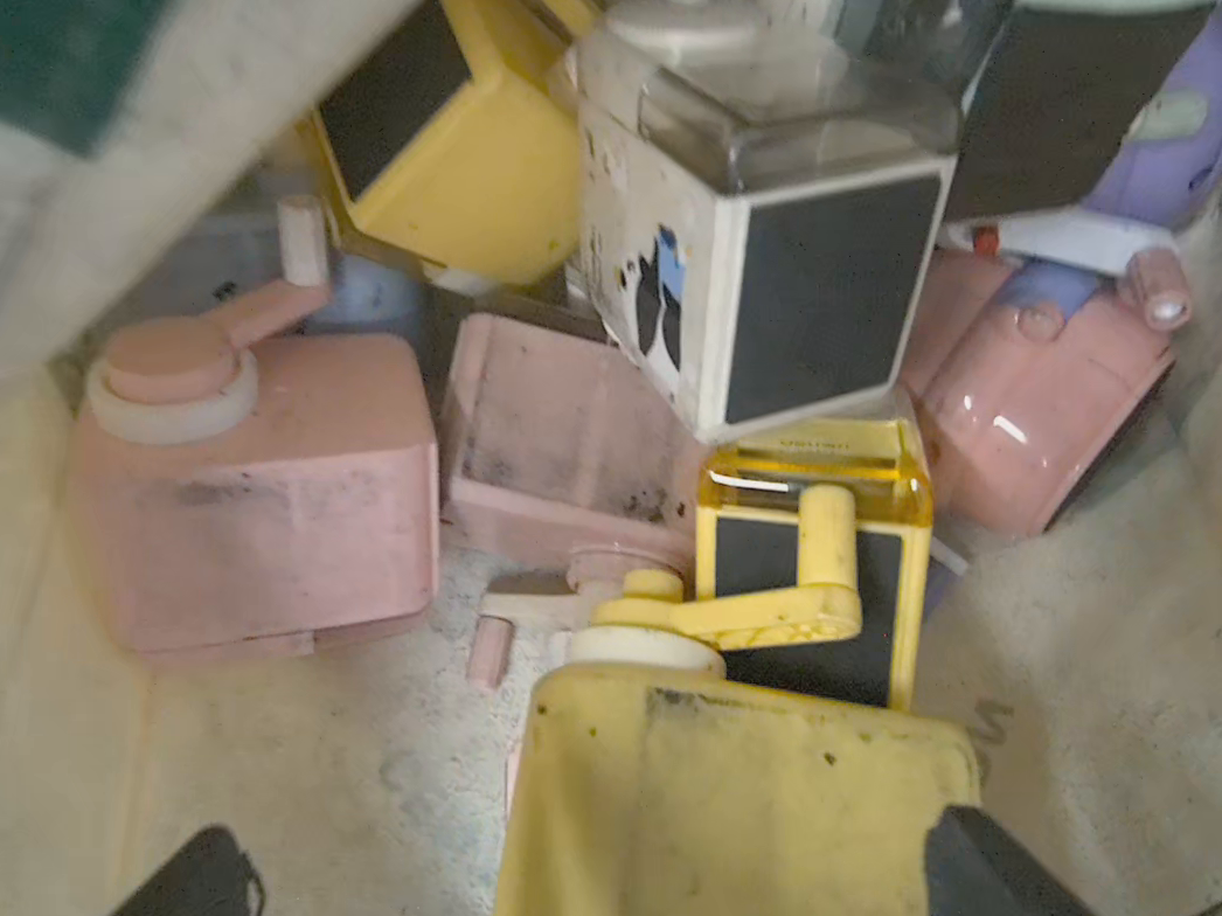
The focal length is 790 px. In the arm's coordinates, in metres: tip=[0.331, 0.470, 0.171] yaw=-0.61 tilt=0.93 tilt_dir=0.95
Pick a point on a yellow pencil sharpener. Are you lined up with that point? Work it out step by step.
Yellow pencil sharpener: at (444, 144)
Where the gripper would land if it went straight down: (523, 852)
Error right in the image ≈ -0.017 m
Error up in the image ≈ 0.126 m
Image right, in the arm's axes = (cos(yaw), sin(yaw)) = (cos(-0.61), sin(-0.61)) = (0.820, -0.573)
Image up, in the arm's axes = (-sin(yaw), cos(yaw)) = (0.573, 0.820)
Move = error right × image right + error up × image up = -0.017 × (0.820, -0.573) + 0.126 × (0.573, 0.820) = (0.058, 0.113) m
Target = tip + move = (0.331, 0.470) + (0.058, 0.113) = (0.389, 0.583) m
Length of the move = √(0.058² + 0.113²) = 0.127 m
Lined up (within 0.02 m)? 0.127 ≥ 0.02, so no
